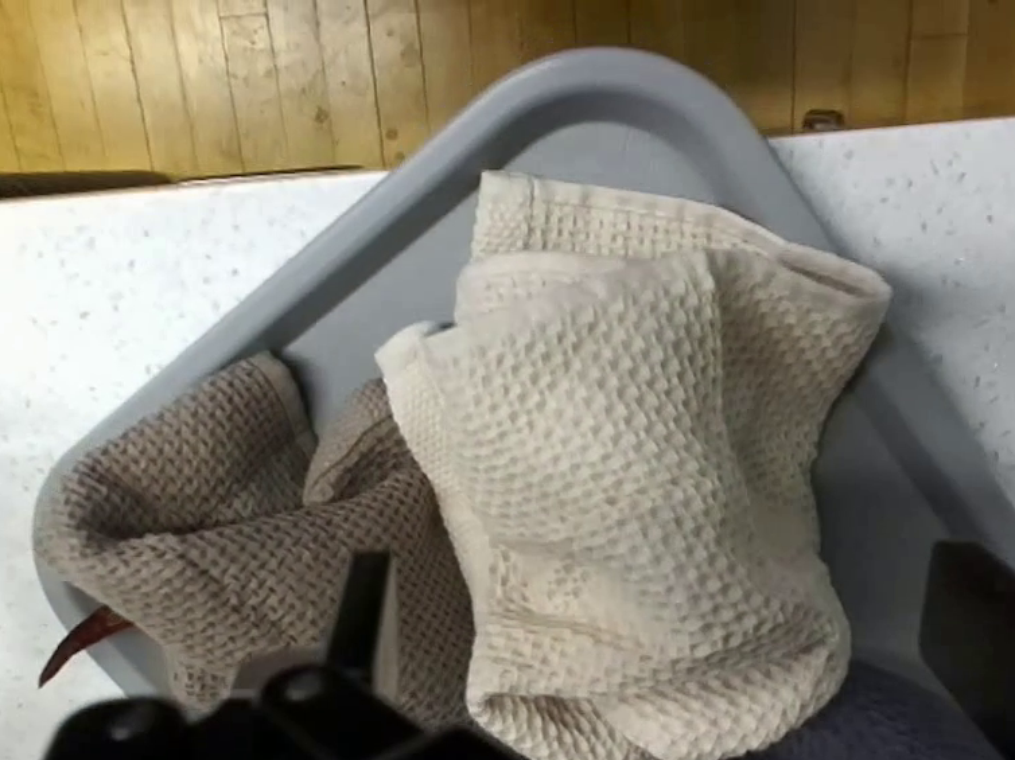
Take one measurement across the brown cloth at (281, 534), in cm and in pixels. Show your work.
True size ≈ 12.7 cm
Edges: (36, 516), (450, 547)
Size in the image = √((450 − 36)² + (547 − 516)²) = 415 px
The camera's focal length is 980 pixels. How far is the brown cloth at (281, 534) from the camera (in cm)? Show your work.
Distance = focal length × true size ÷ size in the image = 980 × 12.7 ÷ 415 = 30.0 cm
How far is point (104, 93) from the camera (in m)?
1.222
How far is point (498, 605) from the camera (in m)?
0.300
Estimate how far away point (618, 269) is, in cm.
26.3
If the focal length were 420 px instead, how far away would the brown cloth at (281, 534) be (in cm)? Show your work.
Distance = focal length × true size ÷ size in the image = 420 × 12.7 ÷ 415 = 12.9 cm
